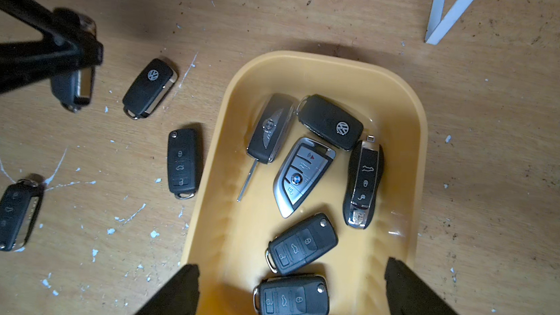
Prompt: Give me the longest visible dimension of the badge-up key.
Response: Roughly 6.9 cm

Prompt: Depth to the badge-up key, please.
Response: Roughly 25.4 cm

Prompt: need width of the badge-up key
Response: Roughly 3.6 cm

